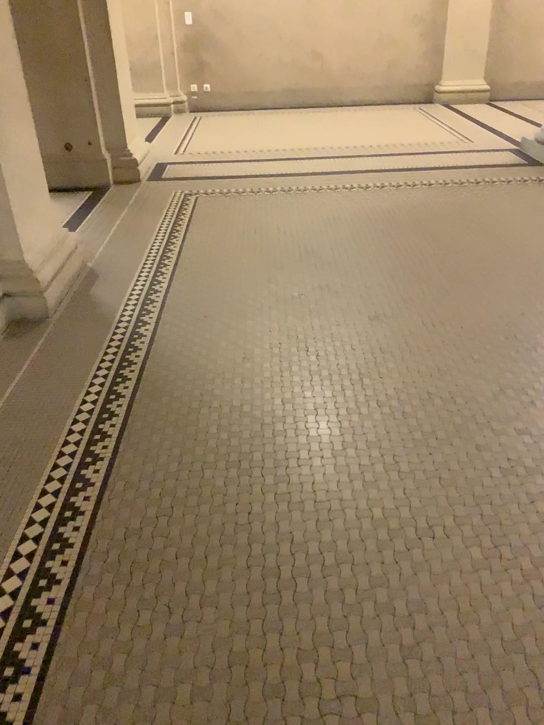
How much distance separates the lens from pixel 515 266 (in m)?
3.27

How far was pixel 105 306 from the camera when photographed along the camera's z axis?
3.03 m

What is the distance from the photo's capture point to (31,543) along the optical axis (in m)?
1.69

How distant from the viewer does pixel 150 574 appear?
1.58 metres

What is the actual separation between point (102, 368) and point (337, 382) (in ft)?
3.21

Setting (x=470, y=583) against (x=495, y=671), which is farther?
(x=470, y=583)

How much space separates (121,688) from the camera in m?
1.32

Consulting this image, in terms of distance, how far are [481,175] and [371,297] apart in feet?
8.52

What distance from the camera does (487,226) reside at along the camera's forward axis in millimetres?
3850

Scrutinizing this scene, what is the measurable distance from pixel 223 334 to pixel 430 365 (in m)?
0.92

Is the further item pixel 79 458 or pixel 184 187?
pixel 184 187

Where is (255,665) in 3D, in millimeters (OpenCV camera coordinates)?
(-36, 702, 1354)

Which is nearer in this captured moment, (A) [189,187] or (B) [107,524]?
(B) [107,524]

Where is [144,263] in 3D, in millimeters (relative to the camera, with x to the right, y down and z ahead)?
(-737, -533, 3498)

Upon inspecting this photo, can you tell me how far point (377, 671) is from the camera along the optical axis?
134 cm

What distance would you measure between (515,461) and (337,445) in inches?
22.3

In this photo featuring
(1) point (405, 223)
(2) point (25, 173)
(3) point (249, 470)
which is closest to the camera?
(3) point (249, 470)

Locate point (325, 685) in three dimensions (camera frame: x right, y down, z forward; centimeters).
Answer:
(12, 72, 131)

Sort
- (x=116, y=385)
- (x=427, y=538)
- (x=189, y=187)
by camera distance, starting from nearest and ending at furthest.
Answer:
(x=427, y=538) < (x=116, y=385) < (x=189, y=187)

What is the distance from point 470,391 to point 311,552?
0.99m

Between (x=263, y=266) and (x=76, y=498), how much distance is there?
1903mm

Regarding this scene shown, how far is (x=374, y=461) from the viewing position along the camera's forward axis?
76.4 inches

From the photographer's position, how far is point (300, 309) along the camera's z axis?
2.92 meters
